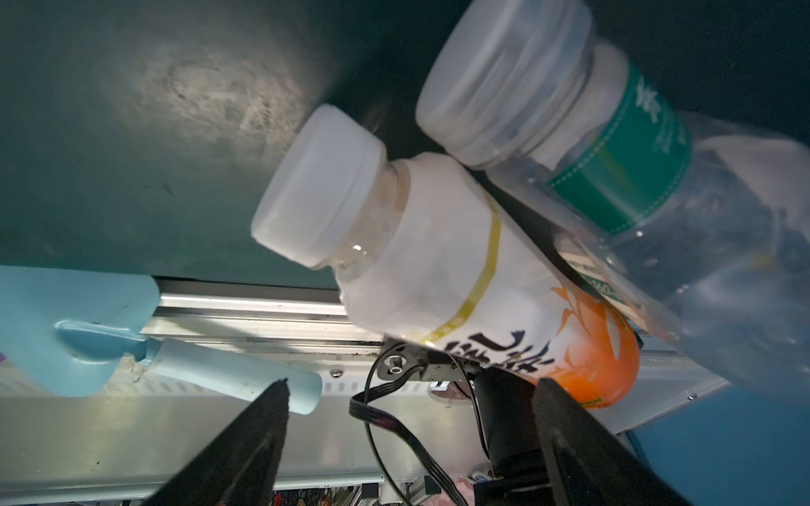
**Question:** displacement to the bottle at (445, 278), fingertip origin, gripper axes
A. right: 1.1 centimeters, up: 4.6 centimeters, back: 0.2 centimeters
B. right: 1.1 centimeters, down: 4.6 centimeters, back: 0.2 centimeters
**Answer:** A

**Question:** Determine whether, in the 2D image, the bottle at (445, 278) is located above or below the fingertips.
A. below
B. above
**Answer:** B

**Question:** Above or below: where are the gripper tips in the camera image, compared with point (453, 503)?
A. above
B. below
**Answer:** A

